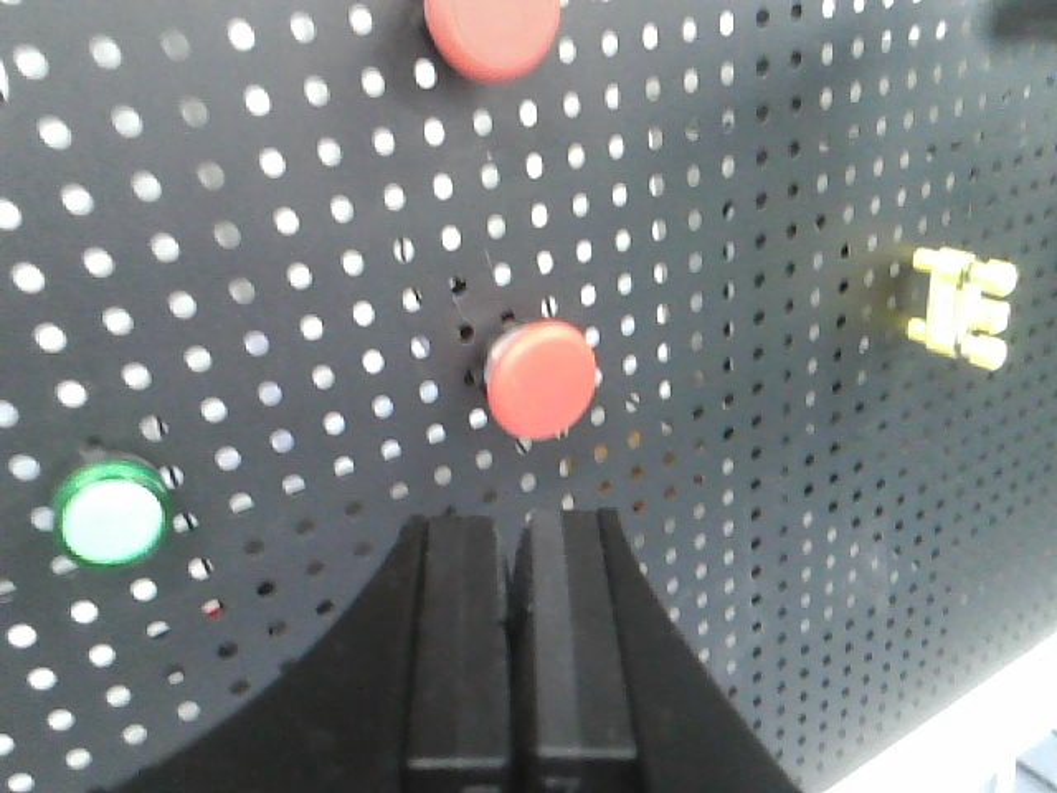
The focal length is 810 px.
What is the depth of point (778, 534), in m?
0.373
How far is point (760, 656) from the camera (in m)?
0.393
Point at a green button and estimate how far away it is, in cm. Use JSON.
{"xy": [111, 504], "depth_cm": 21.8}
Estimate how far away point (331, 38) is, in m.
0.218
